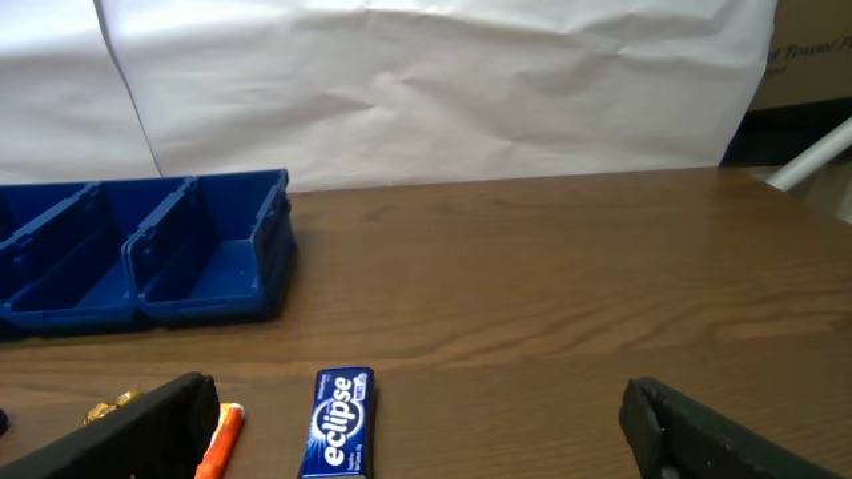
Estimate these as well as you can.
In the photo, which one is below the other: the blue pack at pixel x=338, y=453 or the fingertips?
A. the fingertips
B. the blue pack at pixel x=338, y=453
B
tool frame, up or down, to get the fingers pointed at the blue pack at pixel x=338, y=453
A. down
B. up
A
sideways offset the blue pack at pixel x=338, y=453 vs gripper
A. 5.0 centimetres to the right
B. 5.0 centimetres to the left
B
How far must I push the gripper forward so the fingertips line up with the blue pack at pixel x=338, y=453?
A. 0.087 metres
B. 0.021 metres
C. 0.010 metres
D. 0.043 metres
A
